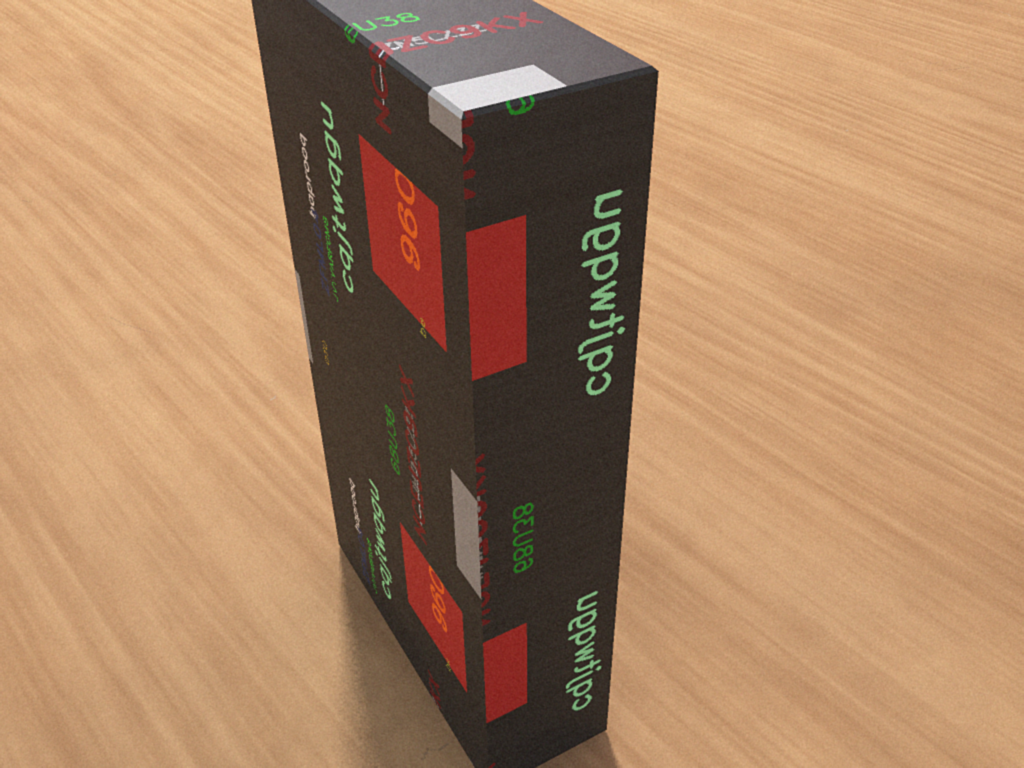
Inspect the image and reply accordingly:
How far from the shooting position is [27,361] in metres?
0.405

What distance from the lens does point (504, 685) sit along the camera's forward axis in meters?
0.238

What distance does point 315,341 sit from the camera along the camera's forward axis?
10.62 inches

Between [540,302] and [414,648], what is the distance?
13.7 cm

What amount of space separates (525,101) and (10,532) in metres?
0.256

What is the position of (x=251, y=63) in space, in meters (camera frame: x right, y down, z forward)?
(-0.160, -0.197, 0.645)

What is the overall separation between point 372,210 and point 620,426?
6.4cm

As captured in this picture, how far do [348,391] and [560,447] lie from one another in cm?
7.4

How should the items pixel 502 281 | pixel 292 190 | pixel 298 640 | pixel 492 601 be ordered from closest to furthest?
pixel 502 281 → pixel 492 601 → pixel 292 190 → pixel 298 640

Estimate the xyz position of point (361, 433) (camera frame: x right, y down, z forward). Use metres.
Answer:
(-0.037, 0.012, 0.259)

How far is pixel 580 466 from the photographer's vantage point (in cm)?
20.9

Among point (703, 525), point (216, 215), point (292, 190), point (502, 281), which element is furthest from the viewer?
point (216, 215)

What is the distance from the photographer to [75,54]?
0.660 m

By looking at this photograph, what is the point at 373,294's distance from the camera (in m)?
0.214

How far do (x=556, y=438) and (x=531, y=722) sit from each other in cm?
8.8

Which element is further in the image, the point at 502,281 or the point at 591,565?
the point at 591,565

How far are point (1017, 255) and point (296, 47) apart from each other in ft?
1.199

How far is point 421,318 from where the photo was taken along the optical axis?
0.193 metres

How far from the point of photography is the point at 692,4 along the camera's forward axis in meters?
0.723

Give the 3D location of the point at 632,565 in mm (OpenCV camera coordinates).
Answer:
(37, 55, 320)

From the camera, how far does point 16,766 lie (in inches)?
10.57

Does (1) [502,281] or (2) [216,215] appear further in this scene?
(2) [216,215]
